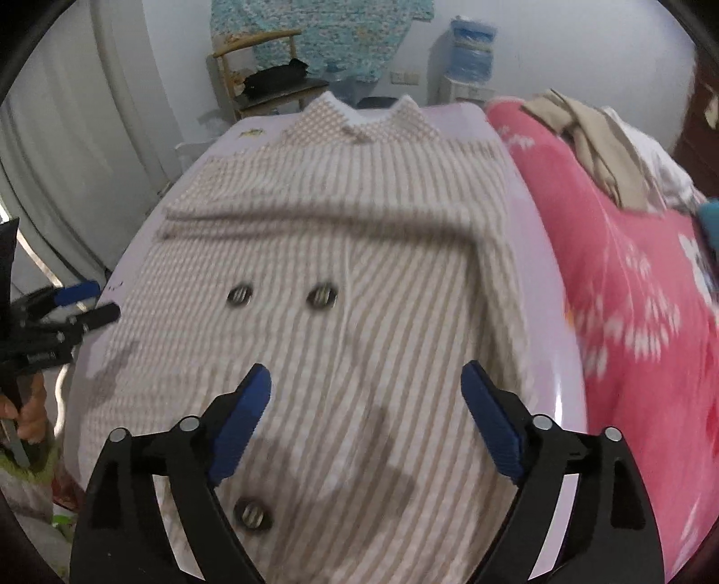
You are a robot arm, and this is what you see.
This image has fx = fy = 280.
How far away from the viewer does point (243, 191) sit?
a. 13.7 centimeters
b. 28.6 centimeters
Answer: b. 28.6 centimeters
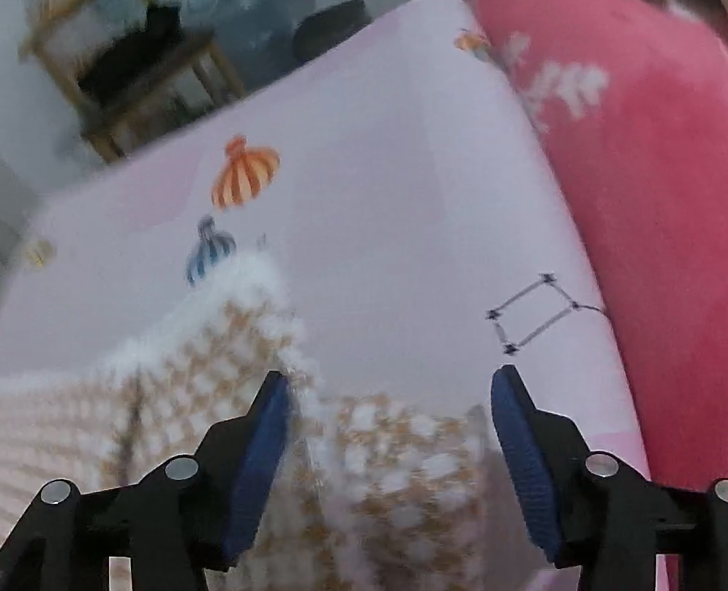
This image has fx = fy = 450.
How far away from the viewer does point (493, 245) sit?
a. 17.2 centimeters
b. 10.1 centimeters
Answer: a. 17.2 centimeters
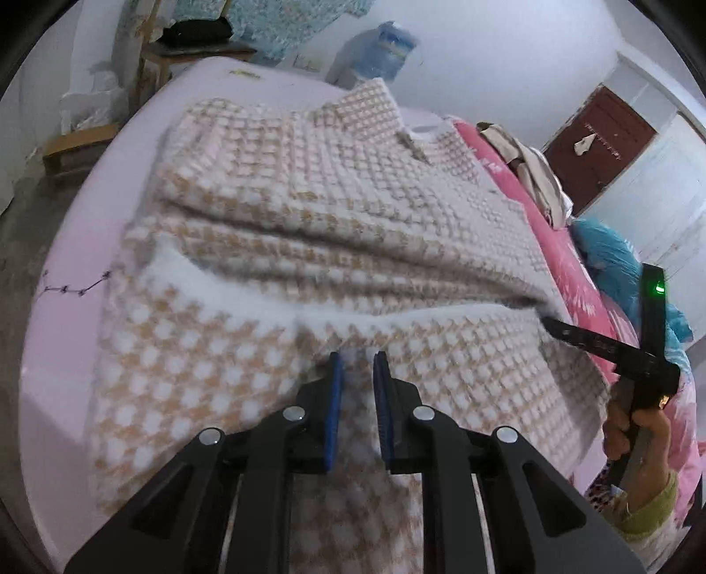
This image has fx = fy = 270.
How far away from the viewer does point (352, 354) sit?
a. 51.4 centimeters
b. 12.3 centimeters
c. 19.8 centimeters
d. 31.9 centimeters
Answer: b. 12.3 centimeters
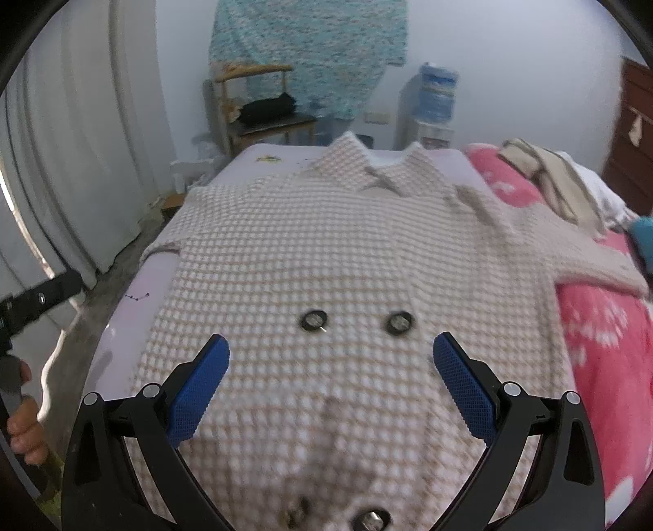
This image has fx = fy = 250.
How far away from the viewer does point (196, 231) sit?
a. 18.9 centimeters
b. 30.6 centimeters
Answer: b. 30.6 centimeters
